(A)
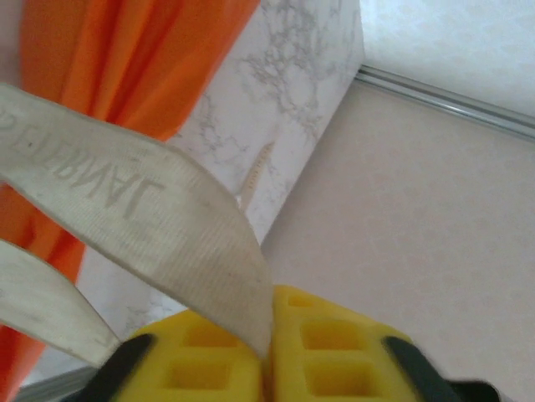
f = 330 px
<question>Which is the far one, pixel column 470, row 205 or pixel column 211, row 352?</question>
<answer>pixel column 470, row 205</answer>
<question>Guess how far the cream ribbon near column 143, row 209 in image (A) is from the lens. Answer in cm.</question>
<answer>6.1 centimetres</answer>
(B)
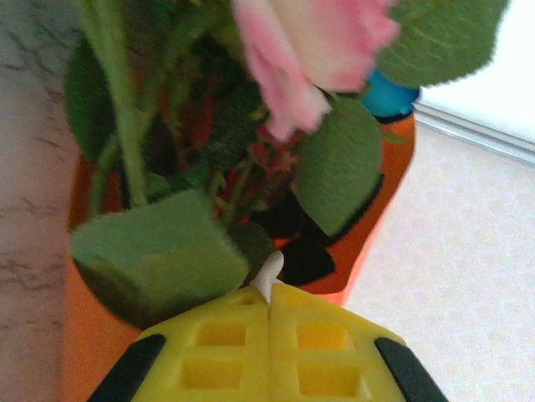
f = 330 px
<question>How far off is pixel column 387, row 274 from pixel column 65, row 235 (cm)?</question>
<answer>70.2 centimetres</answer>
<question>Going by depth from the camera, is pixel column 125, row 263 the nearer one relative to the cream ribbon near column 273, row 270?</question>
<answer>yes</answer>
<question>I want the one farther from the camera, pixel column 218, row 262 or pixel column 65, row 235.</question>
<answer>pixel column 65, row 235</answer>
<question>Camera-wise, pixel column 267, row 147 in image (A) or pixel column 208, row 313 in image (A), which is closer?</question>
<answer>pixel column 208, row 313 in image (A)</answer>
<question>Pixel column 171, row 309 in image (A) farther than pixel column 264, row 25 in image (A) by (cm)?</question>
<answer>13.6 centimetres</answer>
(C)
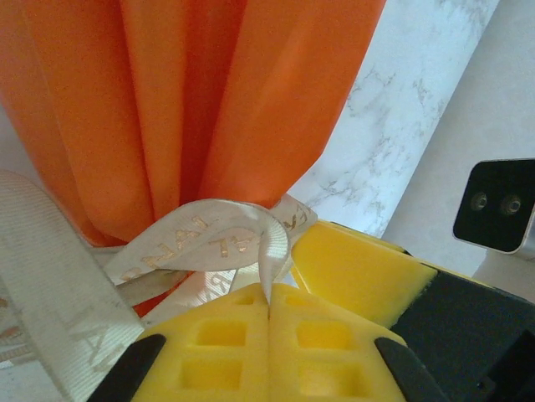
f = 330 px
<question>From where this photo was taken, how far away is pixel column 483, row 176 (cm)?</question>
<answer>16.0 centimetres</answer>
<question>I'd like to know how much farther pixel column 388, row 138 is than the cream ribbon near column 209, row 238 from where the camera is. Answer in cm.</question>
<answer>30.3 centimetres</answer>
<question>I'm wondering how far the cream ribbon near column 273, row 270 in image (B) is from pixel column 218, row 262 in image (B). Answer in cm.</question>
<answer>2.3 centimetres</answer>
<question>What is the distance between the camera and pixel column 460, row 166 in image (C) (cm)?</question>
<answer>57.7 centimetres</answer>
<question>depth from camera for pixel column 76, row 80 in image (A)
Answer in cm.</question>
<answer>18.5 centimetres</answer>
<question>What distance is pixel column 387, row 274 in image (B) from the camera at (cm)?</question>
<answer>70.9 centimetres</answer>
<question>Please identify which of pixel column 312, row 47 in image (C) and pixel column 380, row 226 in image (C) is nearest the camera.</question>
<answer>pixel column 312, row 47 in image (C)</answer>
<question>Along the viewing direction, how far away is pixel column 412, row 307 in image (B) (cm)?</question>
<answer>69.1 centimetres</answer>
